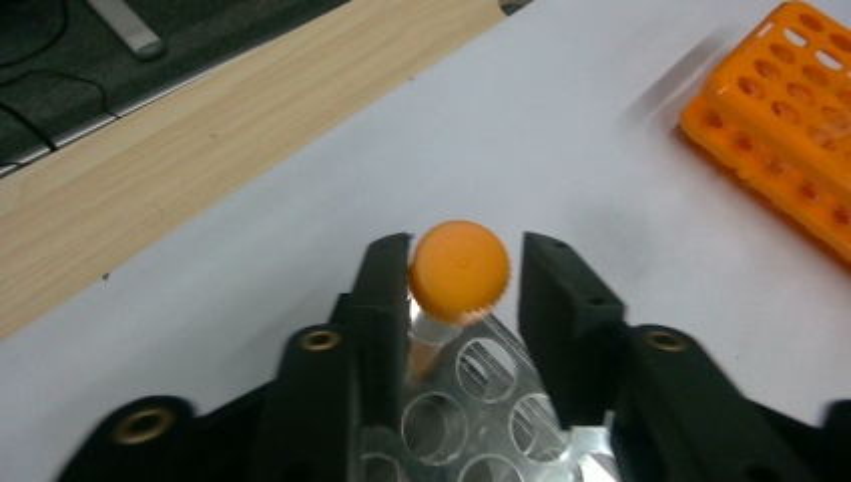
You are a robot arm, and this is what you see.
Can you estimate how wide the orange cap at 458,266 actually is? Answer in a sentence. A grasp on the orange cap at 458,266 requires a jaw opening of about 16 millimetres.
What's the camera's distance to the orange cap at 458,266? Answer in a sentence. The depth of the orange cap at 458,266 is 74 millimetres.
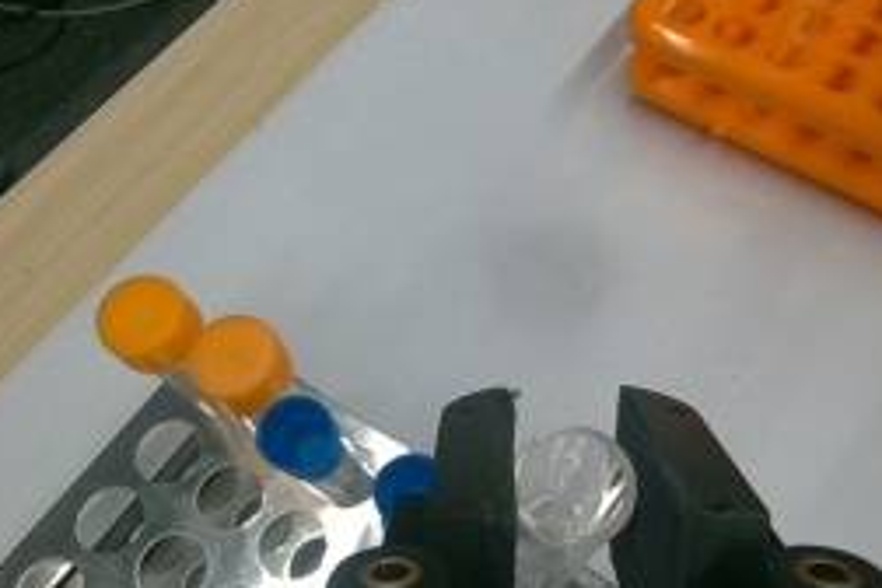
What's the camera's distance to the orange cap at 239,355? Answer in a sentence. The depth of the orange cap at 239,355 is 165 millimetres.
